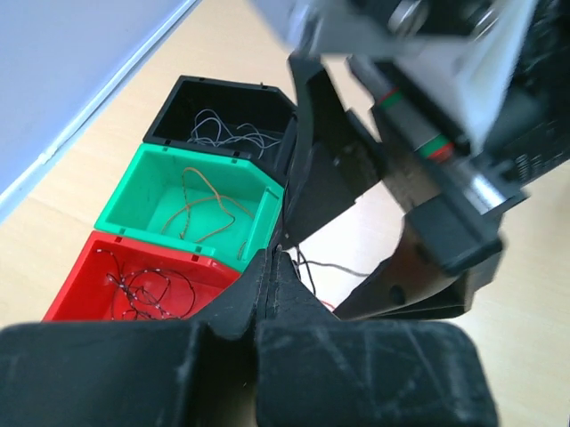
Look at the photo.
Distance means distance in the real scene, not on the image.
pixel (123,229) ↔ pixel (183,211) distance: 100 mm
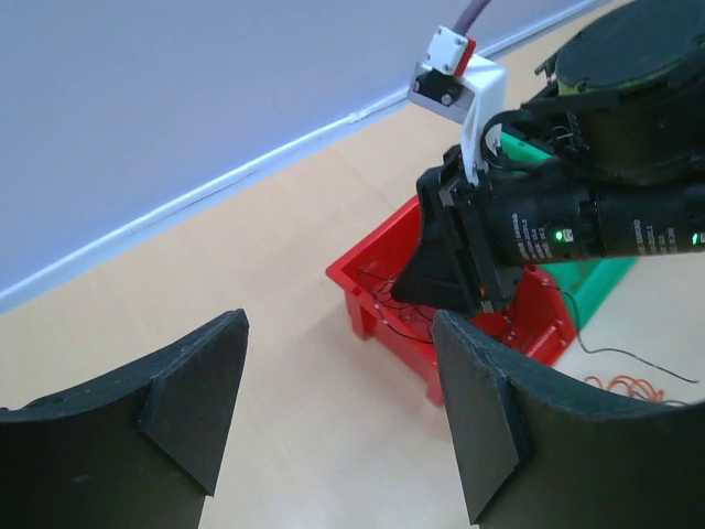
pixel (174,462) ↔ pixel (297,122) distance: 522 mm
